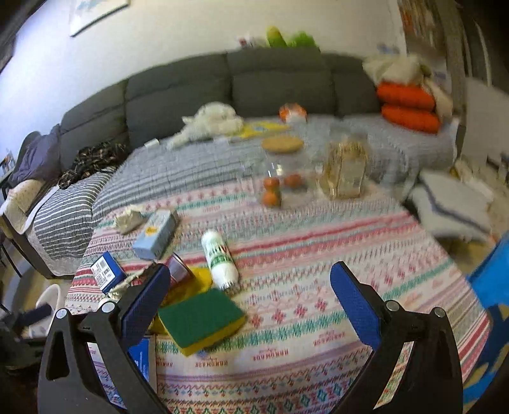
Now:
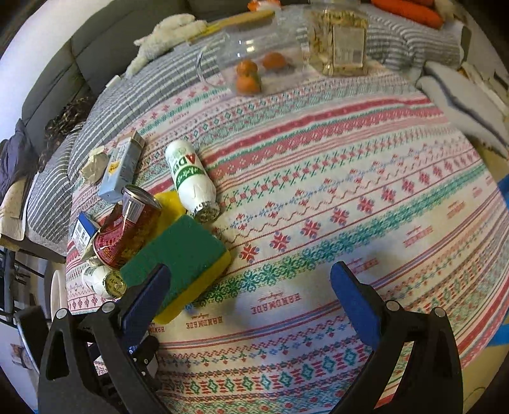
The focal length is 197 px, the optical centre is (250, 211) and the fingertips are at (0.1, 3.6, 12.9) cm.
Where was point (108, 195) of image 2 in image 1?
[141, 250]
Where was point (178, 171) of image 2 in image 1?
[214, 255]
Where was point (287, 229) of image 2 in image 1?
[284, 309]
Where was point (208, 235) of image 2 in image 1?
[232, 304]
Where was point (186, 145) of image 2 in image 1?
[220, 237]
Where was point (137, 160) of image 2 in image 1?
[171, 232]
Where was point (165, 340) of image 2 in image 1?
[172, 373]
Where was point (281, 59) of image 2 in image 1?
[299, 179]
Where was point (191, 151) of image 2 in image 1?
[223, 243]
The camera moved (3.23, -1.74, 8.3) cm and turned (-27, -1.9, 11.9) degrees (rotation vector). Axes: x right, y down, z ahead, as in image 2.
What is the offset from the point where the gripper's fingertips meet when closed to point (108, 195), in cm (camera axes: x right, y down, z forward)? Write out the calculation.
Same point in image 1: (141, 250)
Lens distortion: too large to triangulate
Estimated depth: about 23.4 cm
Right of the camera: about -21.0 cm
Down from the camera: about -2.4 cm
From the fingertips = (right, down, depth) - fingertips = (-21.0, -2.4, 23.4) - (0.1, 3.6, 12.9) = (-21.1, -6.0, 10.5) cm
If I closed now, would that point be between the fingertips? no
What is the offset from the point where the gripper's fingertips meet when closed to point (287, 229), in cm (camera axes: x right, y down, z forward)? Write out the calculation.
Same point in image 1: (284, 309)
Lens distortion: too large to triangulate
Estimated depth: about 16.7 cm
Right of the camera = (x - centre x) * depth / focal length = (287 - 250) * 16.7 / 197 = 3.1 cm
Down from the camera = (y - centre y) * depth / focal length = (229 - 211) * 16.7 / 197 = 1.5 cm
From the fingertips = (right, down, depth) - fingertips = (3.1, 1.5, 16.7) - (0.1, 3.6, 12.9) = (3.0, -2.1, 3.8) cm
If I closed now, would that point be between the fingertips? no
